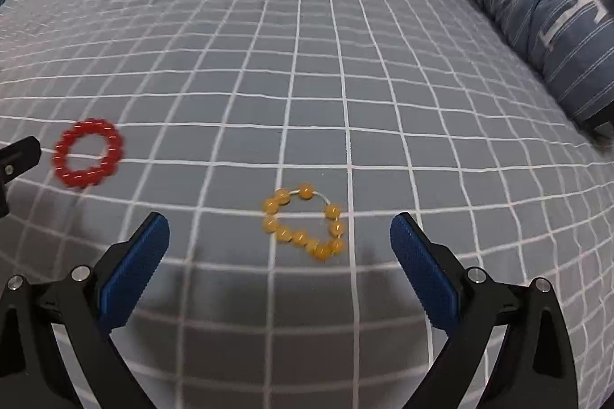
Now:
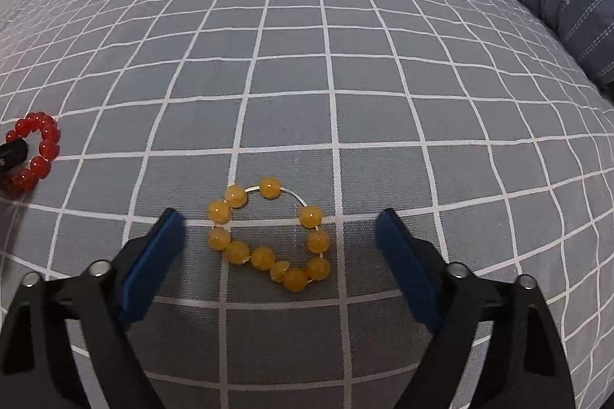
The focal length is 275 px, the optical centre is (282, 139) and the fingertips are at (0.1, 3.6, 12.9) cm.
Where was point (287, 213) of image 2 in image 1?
[317, 209]
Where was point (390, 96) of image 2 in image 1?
[389, 133]
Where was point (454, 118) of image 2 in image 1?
[435, 151]
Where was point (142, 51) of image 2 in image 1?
[194, 80]
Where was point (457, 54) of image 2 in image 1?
[443, 101]
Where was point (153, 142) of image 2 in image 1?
[216, 155]
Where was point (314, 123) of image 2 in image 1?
[335, 150]
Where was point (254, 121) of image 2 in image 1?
[292, 146]
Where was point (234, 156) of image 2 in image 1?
[279, 169]
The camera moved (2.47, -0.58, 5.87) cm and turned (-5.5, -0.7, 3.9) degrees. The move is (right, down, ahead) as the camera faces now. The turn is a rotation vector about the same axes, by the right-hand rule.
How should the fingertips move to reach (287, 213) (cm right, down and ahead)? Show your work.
In image 1: (317, 209)
Lens distortion: small
Corrected for the turn = (317, 209) rotated by (5.5, 0.7, -3.9) degrees = (323, 179)
Disparity in x = 323 − 287 = 36 px
Pixels from centre = 323 − 282 = 41 px
Depth = (focal length × move right − pixels from centre × move ahead) / disparity = (275 × 2.47 − 41 × 5.87) / 36 = (679.25 − 240.67) / 36 = 438.58 / 36 = 12.2 cm
Right of the camera = (x − centre x) × depth / focal length = (287 − 282) × 12.2 / 275 = 0.2 cm
Down from the camera = (y − centre y) × depth / focal length = (213 − 139) × 12.2 / 275 = 3.3 cm
From the fingertips = (right, down, depth) − fingertips = (0.2, 3.3, 12.2) − (0.1, 3.6, 12.9) = (0.1, -0.3, -0.7) cm
Would the fingertips close on that exact spot? yes
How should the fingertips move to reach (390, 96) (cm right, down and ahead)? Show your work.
In image 1: (389, 133)
Lens distortion: small
Corrected for the turn = (389, 133) rotated by (5.5, 0.7, -3.9) degrees = (392, 99)
Disparity in y = 99 − 96 = 3 px, too small to triangulate
Depth ≈ 15.7 cm
Right of the camera ≈ 6.6 cm
Down from the camera ≈ -2.6 cm
From the fingertips = (right, down, depth) − fingertips = (6.6, -2.6, 15.7) − (0.1, 3.6, 12.9) = (6.5, -6.2, 2.8) cm
Would the fingertips close on that exact spot? no
